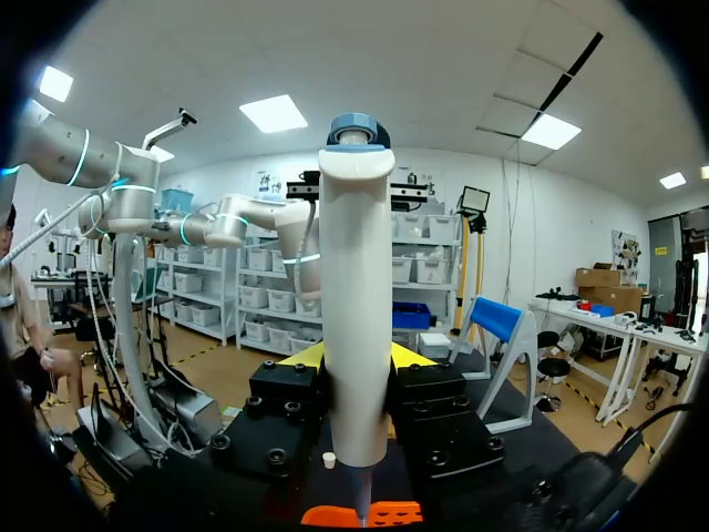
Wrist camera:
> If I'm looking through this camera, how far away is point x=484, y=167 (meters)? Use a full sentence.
Point x=484, y=167 has a depth from the camera of 2.58 m.
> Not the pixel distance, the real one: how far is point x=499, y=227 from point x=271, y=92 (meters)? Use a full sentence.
The vector from point x=499, y=227 to point x=271, y=92 has a length of 2.95 m.
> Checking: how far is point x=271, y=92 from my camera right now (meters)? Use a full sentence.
The scene depth at point x=271, y=92 is 1.68 m.
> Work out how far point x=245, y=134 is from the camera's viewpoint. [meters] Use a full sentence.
Relative to the camera, point x=245, y=134 sits at a depth of 2.44 m.
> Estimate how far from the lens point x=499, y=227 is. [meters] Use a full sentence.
From the lens, point x=499, y=227 is about 2.53 m away.
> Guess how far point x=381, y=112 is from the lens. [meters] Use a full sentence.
The camera is separated from point x=381, y=112 by 2.04 m.
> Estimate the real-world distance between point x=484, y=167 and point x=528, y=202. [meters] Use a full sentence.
Taking depth into account, point x=484, y=167 and point x=528, y=202 are 0.78 m apart.
